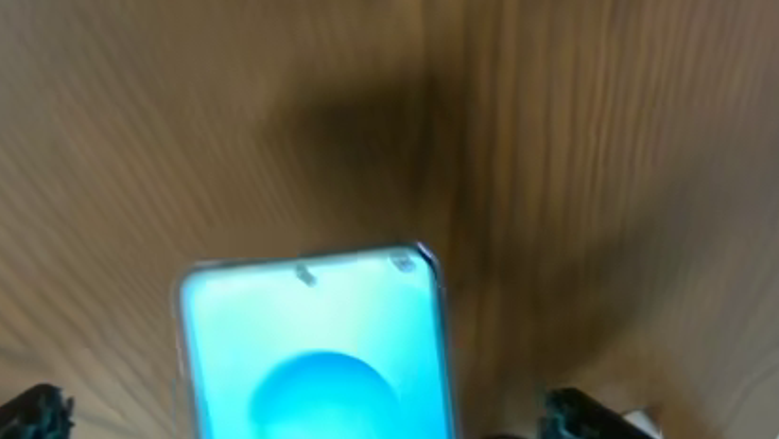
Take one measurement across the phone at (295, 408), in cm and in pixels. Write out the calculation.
Actual size ~ 6.7 cm
Opposite edges: (196, 418), (450, 393)
Apparent size = sqrt((450 - 196)**2 + (418 - 393)**2) = 255 px
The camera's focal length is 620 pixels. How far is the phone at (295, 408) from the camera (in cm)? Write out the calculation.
Distance = focal length * actual size / apparent size = 620 * 6.7 / 255 = 16.3 cm
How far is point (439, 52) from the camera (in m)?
0.219
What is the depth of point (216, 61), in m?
0.198
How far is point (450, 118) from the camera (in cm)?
24.2
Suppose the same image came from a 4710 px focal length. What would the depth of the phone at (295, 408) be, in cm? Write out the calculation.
Distance = focal length * actual size / apparent size = 4710 * 6.7 / 255 = 123.8 cm
